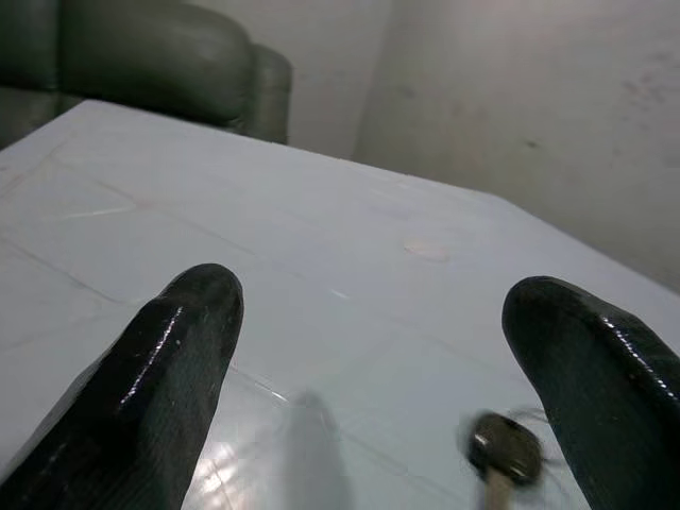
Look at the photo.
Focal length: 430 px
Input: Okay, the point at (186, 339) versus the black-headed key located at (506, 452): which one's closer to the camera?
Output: In the depth comparison of the point at (186, 339) and the black-headed key located at (506, 452), the closer one is the point at (186, 339).
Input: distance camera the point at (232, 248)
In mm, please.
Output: In this image, the depth of the point at (232, 248) is roughly 321 millimeters.
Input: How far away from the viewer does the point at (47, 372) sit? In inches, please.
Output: The camera is separated from the point at (47, 372) by 7 inches.
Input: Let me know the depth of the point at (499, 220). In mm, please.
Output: Along the camera's viewing axis, the point at (499, 220) is 747 millimeters out.
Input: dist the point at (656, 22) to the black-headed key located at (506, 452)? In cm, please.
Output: The Euclidean distance from the point at (656, 22) to the black-headed key located at (506, 452) measures 96 centimeters.
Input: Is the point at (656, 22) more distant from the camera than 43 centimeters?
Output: Yes.
